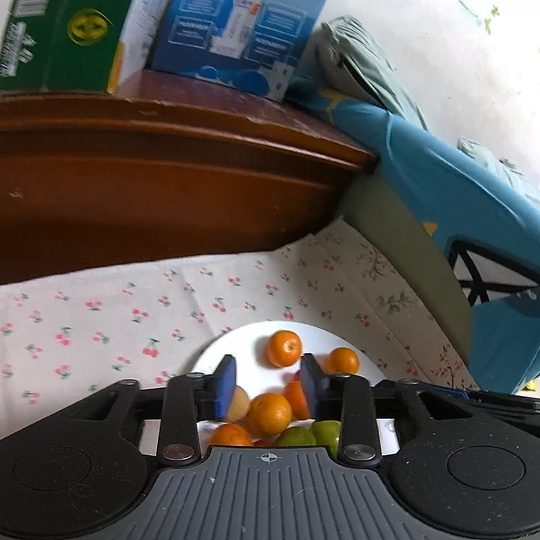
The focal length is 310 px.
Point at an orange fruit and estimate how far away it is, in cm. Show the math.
Position in the image: (284, 345)
Opposite edges: (284, 330), (284, 366)
Apparent span = 366 − 330 = 36 px
Physical span ≈ 3.2 cm
Depth = focal length × physical span / apparent span = 310 × 3.2 / 36 = 27.6 cm
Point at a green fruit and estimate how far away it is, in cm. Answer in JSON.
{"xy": [295, 435], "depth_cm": 20.2}
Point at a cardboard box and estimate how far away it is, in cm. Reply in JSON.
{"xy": [247, 45], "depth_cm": 37.8}
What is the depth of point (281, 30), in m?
0.359
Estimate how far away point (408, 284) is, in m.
0.323
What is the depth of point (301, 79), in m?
0.510
